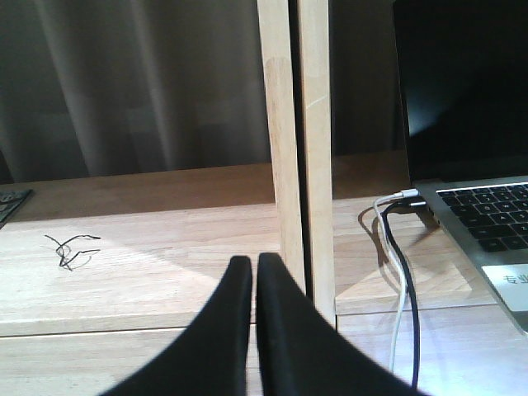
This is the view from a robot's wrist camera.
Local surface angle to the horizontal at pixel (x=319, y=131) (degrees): 90°
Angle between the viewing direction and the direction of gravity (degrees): 62°
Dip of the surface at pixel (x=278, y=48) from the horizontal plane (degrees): 88°
